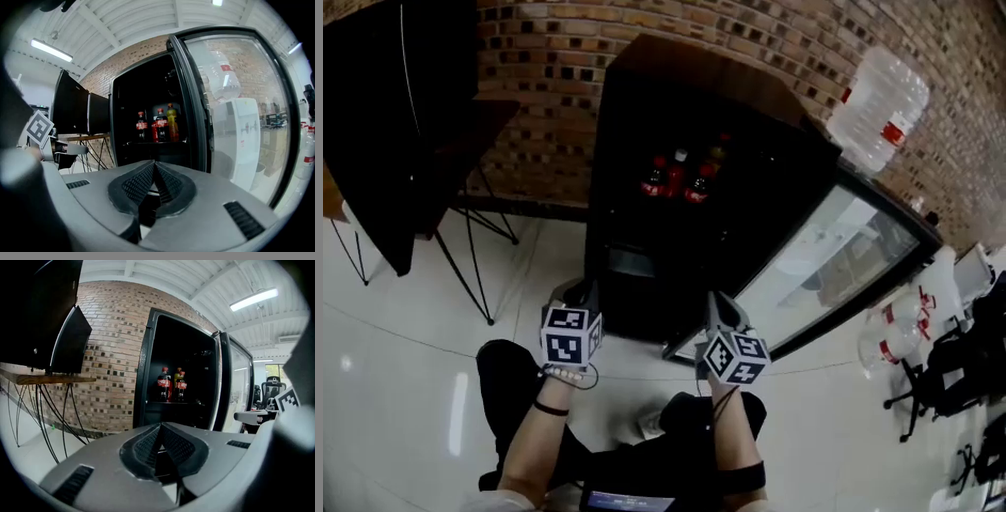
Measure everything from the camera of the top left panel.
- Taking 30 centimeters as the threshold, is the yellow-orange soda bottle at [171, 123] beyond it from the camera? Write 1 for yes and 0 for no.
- 1
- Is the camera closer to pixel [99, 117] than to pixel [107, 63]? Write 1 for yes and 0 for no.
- 1
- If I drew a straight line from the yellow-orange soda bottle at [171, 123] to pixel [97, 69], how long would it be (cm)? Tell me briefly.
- My estimate is 220.6 centimeters.
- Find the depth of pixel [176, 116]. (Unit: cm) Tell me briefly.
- About 44.7 centimeters from the camera.
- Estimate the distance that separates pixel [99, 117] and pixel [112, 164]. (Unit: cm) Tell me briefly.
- It comes to 84.6 centimeters.
